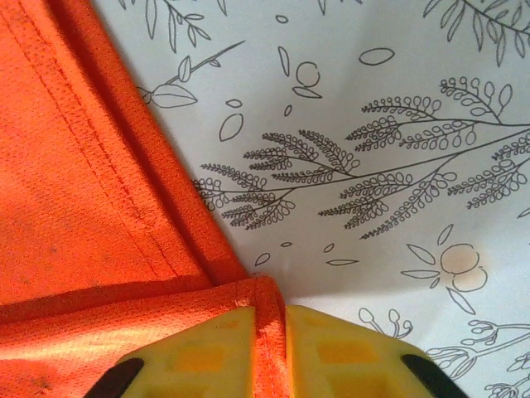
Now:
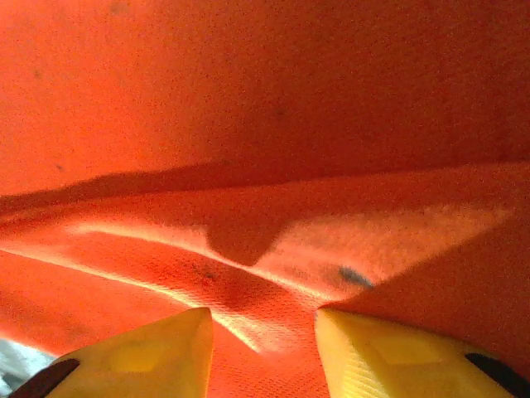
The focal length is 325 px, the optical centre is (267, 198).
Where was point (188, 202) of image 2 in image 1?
out of view
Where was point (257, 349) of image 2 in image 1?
out of view
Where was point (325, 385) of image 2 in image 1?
out of view
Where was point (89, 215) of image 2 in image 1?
out of view
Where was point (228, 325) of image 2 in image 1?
out of view
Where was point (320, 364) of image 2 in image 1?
out of view
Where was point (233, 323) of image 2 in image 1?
out of view
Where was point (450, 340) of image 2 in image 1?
on the gripper
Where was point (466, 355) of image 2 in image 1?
on the gripper
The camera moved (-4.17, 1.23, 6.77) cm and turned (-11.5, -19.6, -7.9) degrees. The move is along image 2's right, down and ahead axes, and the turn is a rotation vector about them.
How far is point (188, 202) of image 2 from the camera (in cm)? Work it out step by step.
Match in image 1: out of view, so can't triangulate
Estimated depth: about 9.2 cm
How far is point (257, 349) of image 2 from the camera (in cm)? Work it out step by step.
Match in image 1: out of view, so can't triangulate
Estimated depth: about 11.2 cm
